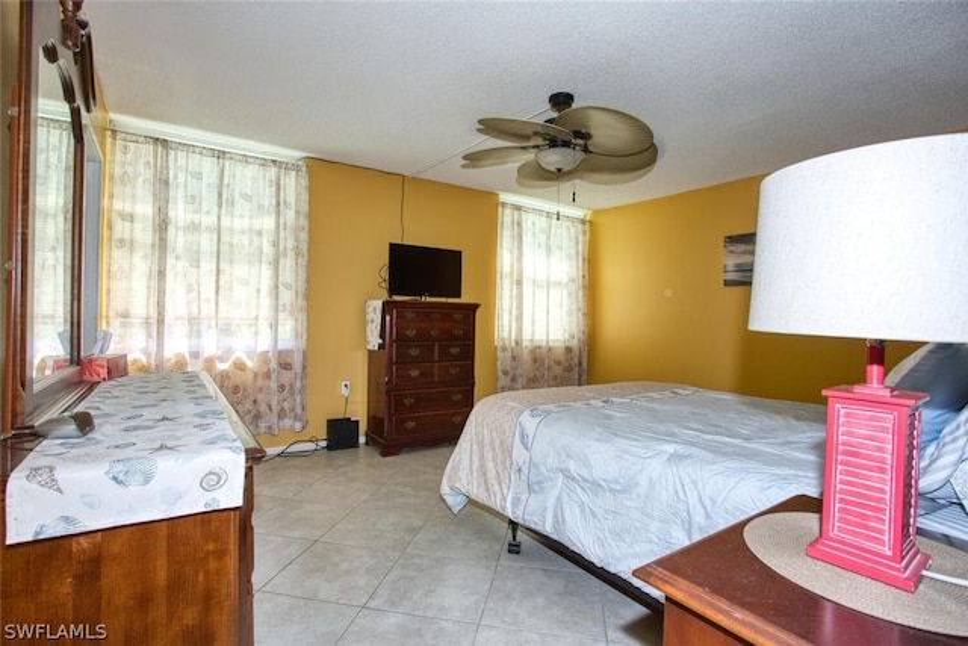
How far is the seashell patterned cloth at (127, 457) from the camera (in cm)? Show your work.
Endpoints: (7, 480), (250, 439)
Real size ≈ 40.6 cm
Size in the image = sqrt((250 - 7)^2 + (480 - 439)^2) = 246 px
Focal length ≈ 460 px
Distance from the camera = focal length * real size / size in the image = 460 * 40.6 / 246 = 75.9 cm
